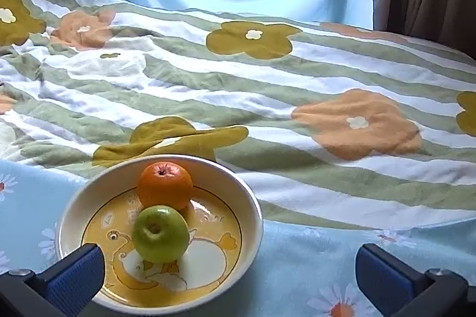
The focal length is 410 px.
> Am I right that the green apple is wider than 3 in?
No.
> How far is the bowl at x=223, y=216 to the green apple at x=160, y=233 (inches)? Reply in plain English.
3.6 in or so.
